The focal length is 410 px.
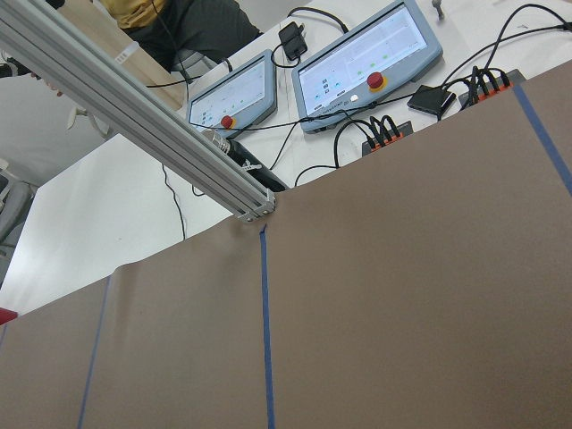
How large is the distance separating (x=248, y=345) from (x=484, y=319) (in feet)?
1.009

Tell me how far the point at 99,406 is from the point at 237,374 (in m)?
0.297

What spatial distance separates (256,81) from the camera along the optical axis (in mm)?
1027

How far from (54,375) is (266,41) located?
37.45 inches

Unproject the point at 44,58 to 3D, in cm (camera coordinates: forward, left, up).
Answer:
(42.2, 24.9, 15.9)

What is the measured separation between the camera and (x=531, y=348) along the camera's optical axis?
1.270 ft

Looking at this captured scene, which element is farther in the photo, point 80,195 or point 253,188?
point 80,195

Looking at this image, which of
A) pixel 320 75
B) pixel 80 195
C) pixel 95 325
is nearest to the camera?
pixel 95 325

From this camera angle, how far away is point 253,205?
0.648 m

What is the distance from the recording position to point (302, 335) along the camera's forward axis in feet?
1.749

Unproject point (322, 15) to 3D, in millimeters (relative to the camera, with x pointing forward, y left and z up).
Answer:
(1050, -89, 502)

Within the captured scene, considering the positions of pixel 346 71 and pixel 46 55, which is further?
pixel 346 71

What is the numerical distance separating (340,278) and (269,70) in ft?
2.143

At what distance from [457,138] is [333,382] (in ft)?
1.129

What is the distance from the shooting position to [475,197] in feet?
1.597

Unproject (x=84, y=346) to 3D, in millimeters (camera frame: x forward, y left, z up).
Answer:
(798, 392, -258)

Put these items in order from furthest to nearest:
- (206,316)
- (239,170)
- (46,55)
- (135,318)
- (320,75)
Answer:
(320,75), (135,318), (206,316), (239,170), (46,55)

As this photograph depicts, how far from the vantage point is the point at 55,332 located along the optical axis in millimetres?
881

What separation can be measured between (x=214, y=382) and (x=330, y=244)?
252mm

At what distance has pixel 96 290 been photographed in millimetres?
865

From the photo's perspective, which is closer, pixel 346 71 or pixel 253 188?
pixel 253 188

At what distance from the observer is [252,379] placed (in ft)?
1.793

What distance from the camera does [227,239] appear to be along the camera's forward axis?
701 mm
